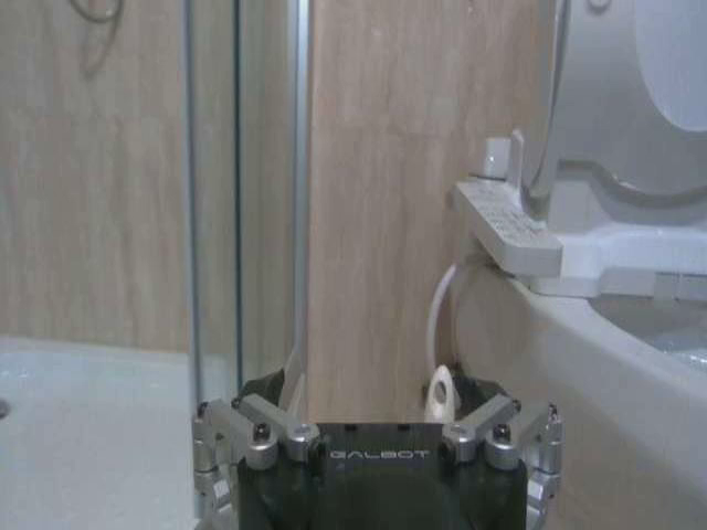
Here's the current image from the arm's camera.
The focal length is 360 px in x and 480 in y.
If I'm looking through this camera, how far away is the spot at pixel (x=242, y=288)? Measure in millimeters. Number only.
531
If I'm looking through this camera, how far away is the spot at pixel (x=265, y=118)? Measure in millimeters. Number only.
638
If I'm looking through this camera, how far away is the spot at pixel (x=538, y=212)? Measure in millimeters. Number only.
555
